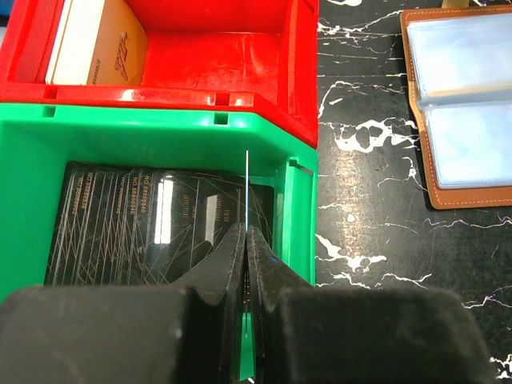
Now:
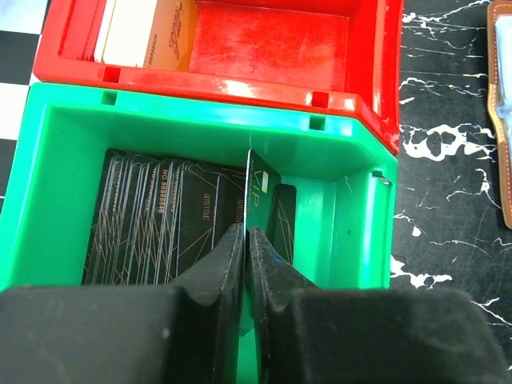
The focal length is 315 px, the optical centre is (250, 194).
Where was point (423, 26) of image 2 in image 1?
[347, 36]
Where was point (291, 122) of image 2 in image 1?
[200, 120]
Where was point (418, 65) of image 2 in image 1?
[345, 69]
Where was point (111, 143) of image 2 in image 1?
[70, 156]
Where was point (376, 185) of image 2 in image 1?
[295, 173]
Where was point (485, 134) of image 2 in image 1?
[409, 126]
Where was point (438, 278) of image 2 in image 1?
[373, 258]
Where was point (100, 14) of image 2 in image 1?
[50, 47]
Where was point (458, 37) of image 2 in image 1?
[380, 43]
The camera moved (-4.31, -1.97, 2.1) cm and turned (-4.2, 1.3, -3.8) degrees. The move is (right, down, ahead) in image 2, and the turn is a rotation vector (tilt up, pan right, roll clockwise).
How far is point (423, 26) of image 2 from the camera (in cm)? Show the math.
In image 1: (347, 36)
Lens distortion: small
Corrected for the turn = (347, 36) rotated by (4.2, -1.3, 3.8) degrees = (354, 14)
Shift in x = 354 - 423 = -69 px
Pixels from centre = 354 - 250 = 104 px
Depth = (focal length * move right - pixels from centre * move ahead) / shift = (315 * (-4.31) - 104 * 2.1) / (-69) = (-1357.65 - 218.4) / (-69) = -1576.05 / (-69) = 22.8 cm
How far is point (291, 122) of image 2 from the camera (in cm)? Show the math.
In image 1: (200, 120)
Lens distortion: small
Corrected for the turn = (200, 120) rotated by (4.2, -1.3, 3.8) degrees = (197, 91)
Shift in x = 197 - 291 = -94 px
Pixels from centre = 197 - 250 = -53 px
Depth = (focal length * move right - pixels from centre * move ahead) / shift = (315 * (-4.31) - (-53) * 2.1) / (-94) = (-1357.65 - (-111.3)) / (-94) = -1246.35 / (-94) = 13.3 cm
